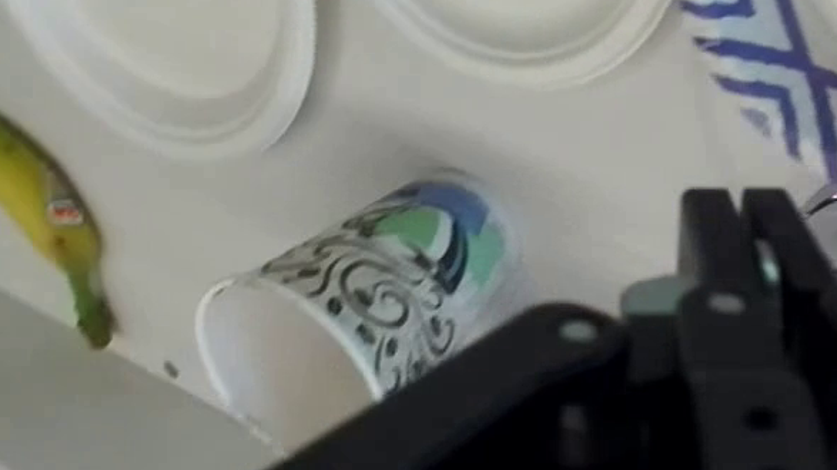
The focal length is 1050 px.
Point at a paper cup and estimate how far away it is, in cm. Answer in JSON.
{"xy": [341, 331], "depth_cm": 35.1}
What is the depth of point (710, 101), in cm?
36.6
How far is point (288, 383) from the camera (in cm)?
41.0
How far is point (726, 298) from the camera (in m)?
0.130
